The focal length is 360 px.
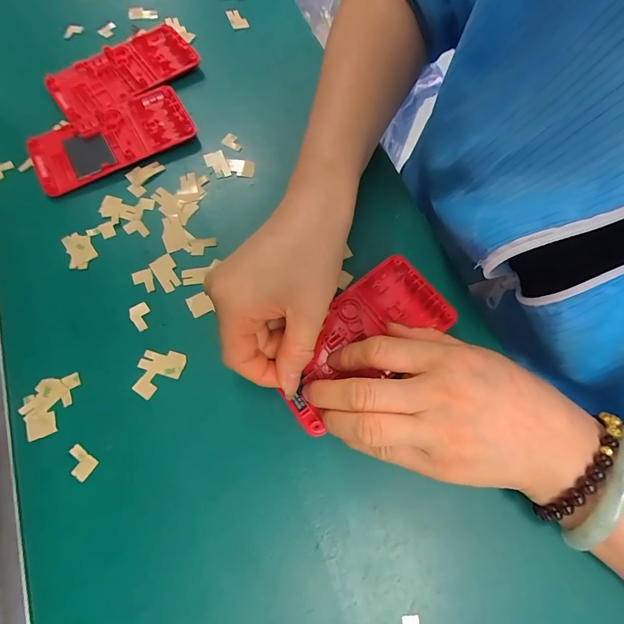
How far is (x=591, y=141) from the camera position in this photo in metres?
0.157

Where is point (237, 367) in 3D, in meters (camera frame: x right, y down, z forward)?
(-0.041, 0.030, 0.204)

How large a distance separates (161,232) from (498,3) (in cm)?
24.3

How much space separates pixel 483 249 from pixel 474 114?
0.094 metres

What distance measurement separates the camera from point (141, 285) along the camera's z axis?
0.838 ft

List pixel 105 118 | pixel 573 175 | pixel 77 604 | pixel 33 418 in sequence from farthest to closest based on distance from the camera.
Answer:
pixel 105 118 → pixel 33 418 → pixel 77 604 → pixel 573 175

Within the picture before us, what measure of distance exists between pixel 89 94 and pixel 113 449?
0.291 m

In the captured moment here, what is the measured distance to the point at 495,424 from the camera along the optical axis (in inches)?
6.93

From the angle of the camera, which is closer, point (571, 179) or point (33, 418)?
point (571, 179)

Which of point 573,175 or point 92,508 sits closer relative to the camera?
point 573,175

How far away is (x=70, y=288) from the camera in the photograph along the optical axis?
0.826ft

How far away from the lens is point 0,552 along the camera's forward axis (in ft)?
0.658

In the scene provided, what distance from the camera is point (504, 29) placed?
18.4cm

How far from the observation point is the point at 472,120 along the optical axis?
219mm

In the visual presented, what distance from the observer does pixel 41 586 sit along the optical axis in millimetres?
194

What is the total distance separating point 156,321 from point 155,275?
3.5cm

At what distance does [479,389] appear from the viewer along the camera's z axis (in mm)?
179

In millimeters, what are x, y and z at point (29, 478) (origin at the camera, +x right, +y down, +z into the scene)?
(-159, 94, 213)

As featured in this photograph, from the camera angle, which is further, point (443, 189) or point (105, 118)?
point (105, 118)

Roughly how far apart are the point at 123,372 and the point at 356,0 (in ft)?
0.961

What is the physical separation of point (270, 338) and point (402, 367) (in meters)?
0.078

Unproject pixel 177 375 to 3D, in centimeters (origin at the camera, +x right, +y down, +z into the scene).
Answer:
(-8.5, 4.0, 23.5)

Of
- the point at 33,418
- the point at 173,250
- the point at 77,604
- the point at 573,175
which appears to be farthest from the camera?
the point at 173,250
